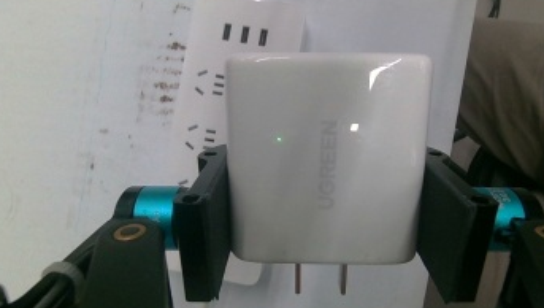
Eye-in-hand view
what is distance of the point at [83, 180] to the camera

298 millimetres

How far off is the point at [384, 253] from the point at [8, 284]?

343 millimetres

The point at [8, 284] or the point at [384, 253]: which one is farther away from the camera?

the point at [8, 284]

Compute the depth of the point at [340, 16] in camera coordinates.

283 millimetres

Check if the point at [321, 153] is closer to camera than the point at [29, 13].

yes

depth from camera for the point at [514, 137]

406 millimetres

